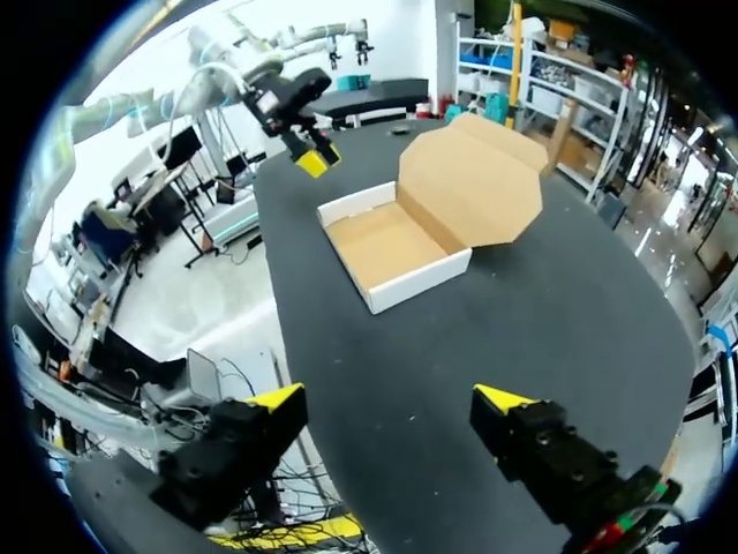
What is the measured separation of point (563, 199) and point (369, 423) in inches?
23.91

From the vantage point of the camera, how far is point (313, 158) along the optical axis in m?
0.266

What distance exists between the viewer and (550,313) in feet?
0.894

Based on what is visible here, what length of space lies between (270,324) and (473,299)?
1154mm

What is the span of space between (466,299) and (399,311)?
87 millimetres

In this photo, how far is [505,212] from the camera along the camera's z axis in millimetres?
258

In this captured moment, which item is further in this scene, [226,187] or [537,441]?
[226,187]

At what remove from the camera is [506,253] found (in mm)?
336

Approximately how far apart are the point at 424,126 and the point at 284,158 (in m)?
0.497

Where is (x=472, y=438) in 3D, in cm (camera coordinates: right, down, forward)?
(8.8, 14.3, 20.3)

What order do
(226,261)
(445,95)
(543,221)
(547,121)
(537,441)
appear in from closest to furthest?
(537,441) → (543,221) → (226,261) → (547,121) → (445,95)

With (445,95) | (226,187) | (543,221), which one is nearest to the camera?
(543,221)

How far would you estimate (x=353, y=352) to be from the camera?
0.876 feet

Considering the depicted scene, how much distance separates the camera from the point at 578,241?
0.347 meters

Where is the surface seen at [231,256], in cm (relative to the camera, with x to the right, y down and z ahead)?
(-115.6, -29.4, 152.9)

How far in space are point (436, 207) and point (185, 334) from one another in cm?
168.0

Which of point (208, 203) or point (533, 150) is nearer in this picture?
point (533, 150)

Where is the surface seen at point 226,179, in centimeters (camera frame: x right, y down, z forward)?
(-117.0, -85.8, 134.4)

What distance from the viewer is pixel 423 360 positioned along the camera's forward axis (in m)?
0.256

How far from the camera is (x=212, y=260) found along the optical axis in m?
1.541

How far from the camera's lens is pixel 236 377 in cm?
91.0

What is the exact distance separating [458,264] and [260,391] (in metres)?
0.965

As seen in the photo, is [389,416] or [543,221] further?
[543,221]
